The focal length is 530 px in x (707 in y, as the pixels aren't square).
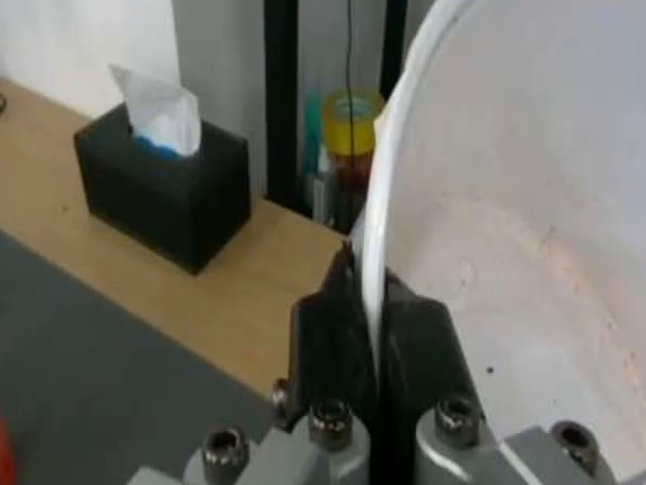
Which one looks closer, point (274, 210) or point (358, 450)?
point (358, 450)

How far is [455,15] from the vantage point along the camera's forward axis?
15.3 centimetres

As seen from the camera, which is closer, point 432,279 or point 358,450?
point 358,450

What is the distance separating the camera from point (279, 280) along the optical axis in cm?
68.1

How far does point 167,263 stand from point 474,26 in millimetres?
580

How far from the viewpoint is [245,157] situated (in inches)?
27.81

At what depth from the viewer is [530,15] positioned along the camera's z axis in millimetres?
176

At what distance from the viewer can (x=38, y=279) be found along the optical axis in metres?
0.648

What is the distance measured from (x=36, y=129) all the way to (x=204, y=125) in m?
0.358

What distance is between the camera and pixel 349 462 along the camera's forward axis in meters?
0.085

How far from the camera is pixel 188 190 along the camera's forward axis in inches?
24.93

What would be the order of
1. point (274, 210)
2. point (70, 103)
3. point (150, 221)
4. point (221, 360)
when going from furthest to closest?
point (70, 103)
point (274, 210)
point (150, 221)
point (221, 360)

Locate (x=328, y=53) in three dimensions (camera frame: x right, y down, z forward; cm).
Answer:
(1.1, -29.4, 111.2)

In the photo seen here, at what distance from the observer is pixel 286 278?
68.5cm

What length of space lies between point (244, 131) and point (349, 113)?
0.193 meters

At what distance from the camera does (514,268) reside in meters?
0.209

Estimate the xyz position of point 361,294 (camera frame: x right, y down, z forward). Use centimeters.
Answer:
(0.9, 0.9, 11.8)

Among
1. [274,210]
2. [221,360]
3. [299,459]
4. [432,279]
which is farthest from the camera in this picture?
[274,210]

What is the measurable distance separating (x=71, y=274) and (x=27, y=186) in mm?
196

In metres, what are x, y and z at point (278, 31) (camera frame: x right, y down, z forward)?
(-0.070, -0.241, 0.818)

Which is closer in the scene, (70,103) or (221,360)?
(221,360)

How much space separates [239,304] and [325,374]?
560mm

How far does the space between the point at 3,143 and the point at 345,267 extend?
2.941 feet
